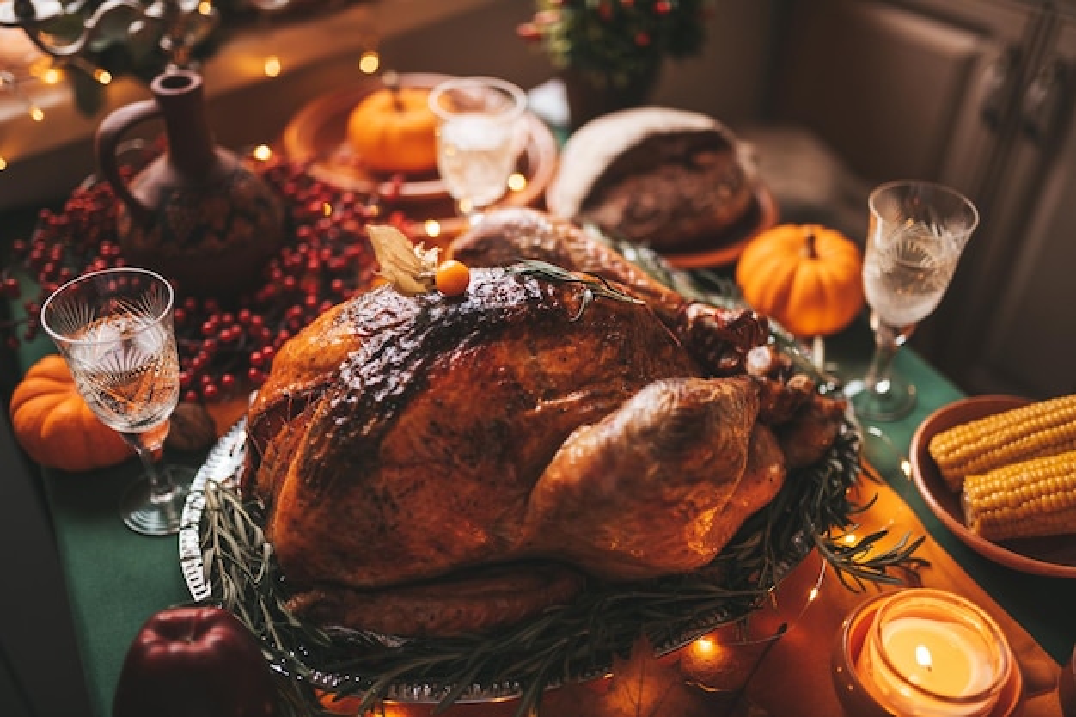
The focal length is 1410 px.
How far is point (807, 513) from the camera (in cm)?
88.5
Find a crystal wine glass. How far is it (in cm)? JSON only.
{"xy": [128, 375], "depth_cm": 87.0}
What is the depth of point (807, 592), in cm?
86.8
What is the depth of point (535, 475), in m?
0.811
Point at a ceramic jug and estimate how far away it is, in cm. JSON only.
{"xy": [189, 196], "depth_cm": 103.3}
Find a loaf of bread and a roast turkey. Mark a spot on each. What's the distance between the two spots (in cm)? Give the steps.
Loaf of bread: at (655, 177), depth: about 118.9 cm
Roast turkey: at (516, 437), depth: about 80.8 cm
Gap across the image: about 22.6 cm
Depth gap = 118.9 - 80.8 = 38.1 cm
Total distance = sqrt(gap across the image^2 + depth gap^2) = sqrt(22.6^2 + 38.1^2) = 44.3 cm
